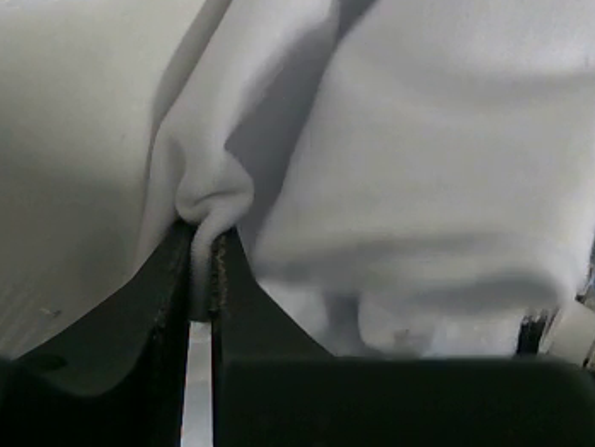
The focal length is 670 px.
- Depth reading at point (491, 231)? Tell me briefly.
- In this image, the depth of point (491, 231) is roughly 17 cm.
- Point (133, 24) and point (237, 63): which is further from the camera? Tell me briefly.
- Of the two, point (133, 24) and point (237, 63), the farther is point (237, 63).
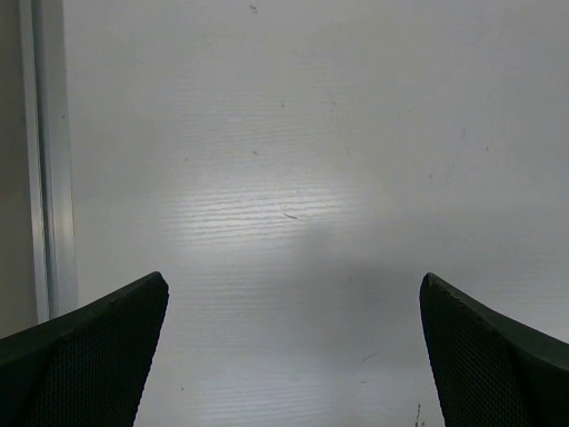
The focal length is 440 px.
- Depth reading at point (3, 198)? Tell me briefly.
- In this image, the depth of point (3, 198) is roughly 37 cm.
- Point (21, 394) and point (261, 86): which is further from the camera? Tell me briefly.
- Of the two, point (21, 394) and point (261, 86), the farther is point (261, 86).
